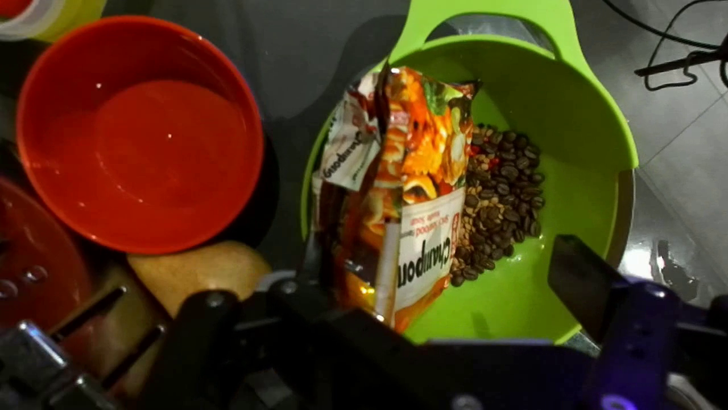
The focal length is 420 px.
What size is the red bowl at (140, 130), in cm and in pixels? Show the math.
True size: about 13.8 cm
Edges: (71, 32), (208, 238)
Size in the image = sqrt((208 - 71)^2 + (238 - 32)^2) = 247 px
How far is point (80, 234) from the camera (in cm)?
25.6
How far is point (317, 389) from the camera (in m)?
0.100
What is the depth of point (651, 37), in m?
1.198
